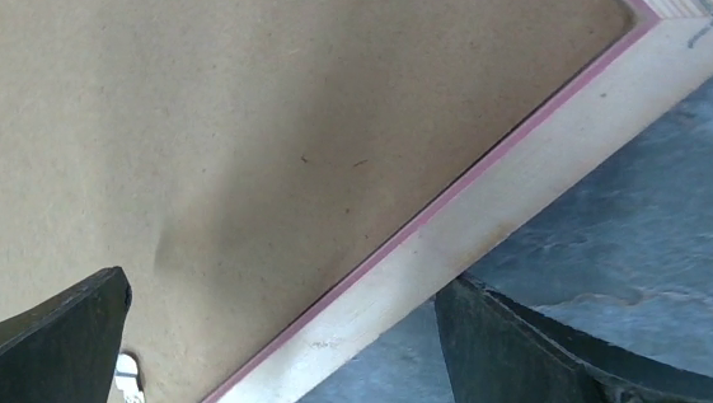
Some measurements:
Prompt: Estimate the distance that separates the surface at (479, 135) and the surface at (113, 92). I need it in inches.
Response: ~4.0 in

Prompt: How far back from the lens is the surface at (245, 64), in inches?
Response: ~5.7 in

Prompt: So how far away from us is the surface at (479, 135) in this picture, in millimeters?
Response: ~140 mm

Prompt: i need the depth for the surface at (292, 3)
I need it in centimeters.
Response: ~13.8 cm

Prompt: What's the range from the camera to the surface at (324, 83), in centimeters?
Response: ~14.3 cm

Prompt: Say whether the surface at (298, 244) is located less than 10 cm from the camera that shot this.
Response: nope

